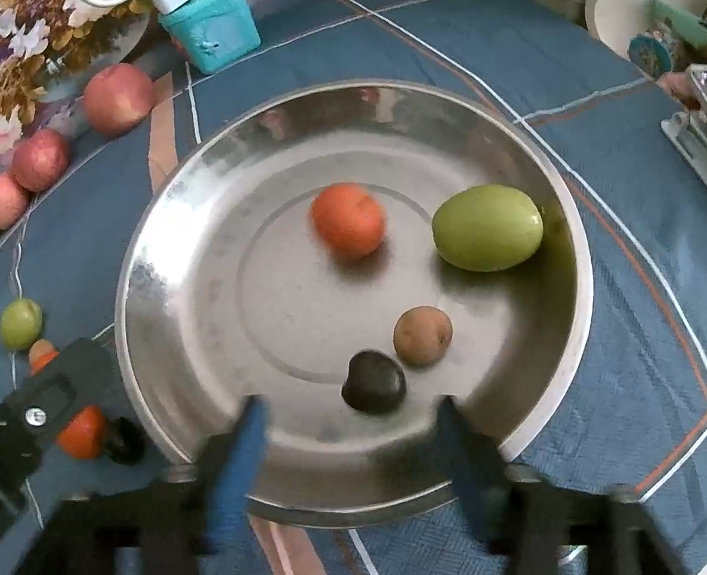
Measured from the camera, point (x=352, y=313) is 17 centimetres away.
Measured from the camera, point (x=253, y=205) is 21 centimetres away.
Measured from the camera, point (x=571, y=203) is 14 centimetres away.
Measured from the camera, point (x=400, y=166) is 20 centimetres away.
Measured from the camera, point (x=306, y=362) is 17 centimetres away.
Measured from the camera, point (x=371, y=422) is 15 centimetres away.
